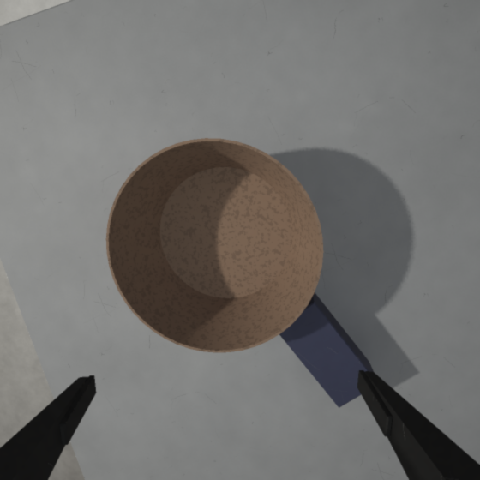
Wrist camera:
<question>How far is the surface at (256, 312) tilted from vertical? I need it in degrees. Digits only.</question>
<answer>16</answer>
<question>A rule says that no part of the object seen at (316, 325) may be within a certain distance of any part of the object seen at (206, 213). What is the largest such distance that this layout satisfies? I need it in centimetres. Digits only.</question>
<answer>1.1</answer>
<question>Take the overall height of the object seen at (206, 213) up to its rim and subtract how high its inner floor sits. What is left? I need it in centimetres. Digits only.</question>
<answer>5.6</answer>
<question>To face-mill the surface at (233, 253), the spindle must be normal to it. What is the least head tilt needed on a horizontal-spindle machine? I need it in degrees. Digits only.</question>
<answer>90</answer>
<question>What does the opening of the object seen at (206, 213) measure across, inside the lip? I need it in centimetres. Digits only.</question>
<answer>13.7</answer>
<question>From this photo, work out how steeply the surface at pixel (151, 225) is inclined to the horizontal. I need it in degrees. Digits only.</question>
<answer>73</answer>
